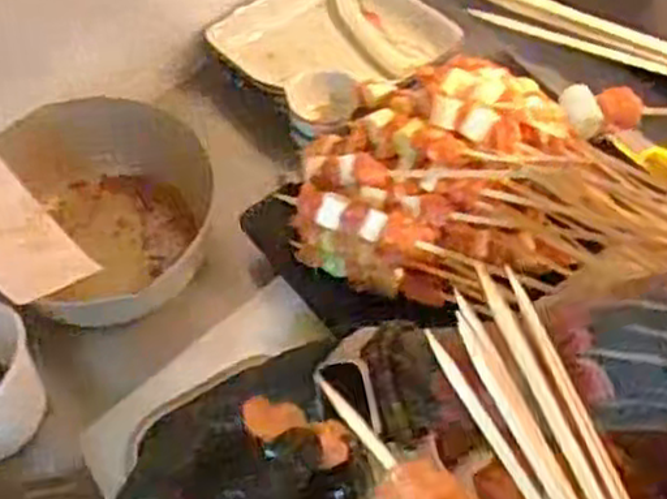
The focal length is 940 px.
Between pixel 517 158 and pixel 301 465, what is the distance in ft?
1.254

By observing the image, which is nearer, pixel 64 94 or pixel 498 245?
pixel 498 245

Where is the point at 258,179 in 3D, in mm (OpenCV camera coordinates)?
(-68, -64, 852)

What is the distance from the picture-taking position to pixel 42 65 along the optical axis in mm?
790

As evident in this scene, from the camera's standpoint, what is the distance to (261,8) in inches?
34.85

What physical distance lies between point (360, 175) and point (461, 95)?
9.7cm

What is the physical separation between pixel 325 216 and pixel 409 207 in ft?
0.210

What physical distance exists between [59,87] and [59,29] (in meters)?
0.049

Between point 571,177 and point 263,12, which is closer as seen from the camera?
point 571,177

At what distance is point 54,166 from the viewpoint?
2.663 feet

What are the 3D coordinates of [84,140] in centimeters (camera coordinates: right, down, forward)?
(-21.9, -9.6, 82.5)

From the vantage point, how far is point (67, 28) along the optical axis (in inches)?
31.33

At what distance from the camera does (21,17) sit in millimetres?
769

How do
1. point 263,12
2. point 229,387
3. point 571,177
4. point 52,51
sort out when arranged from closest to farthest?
point 229,387, point 571,177, point 52,51, point 263,12

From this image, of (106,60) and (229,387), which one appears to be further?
(106,60)

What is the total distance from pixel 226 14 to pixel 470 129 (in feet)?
0.949

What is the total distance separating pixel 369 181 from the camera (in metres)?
0.722

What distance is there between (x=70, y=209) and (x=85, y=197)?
1.6 centimetres

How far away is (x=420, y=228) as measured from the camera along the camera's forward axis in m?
0.704

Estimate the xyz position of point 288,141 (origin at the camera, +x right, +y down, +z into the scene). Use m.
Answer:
(-0.040, -0.096, 0.838)

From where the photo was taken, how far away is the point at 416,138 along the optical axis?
0.714 metres

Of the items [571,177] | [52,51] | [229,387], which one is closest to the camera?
[229,387]

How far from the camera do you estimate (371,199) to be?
697 millimetres
